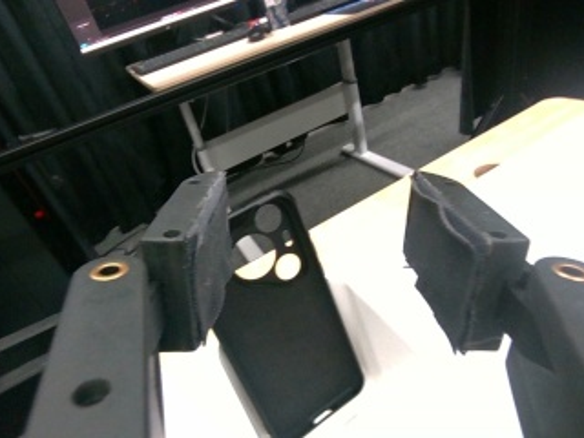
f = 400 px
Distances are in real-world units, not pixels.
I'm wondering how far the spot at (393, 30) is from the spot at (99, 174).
My estimate is 1779 mm.
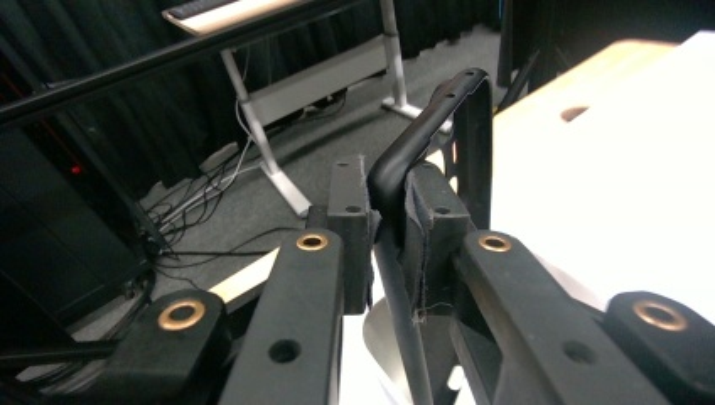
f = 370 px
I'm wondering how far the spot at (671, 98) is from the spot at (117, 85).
My estimate is 921 mm.
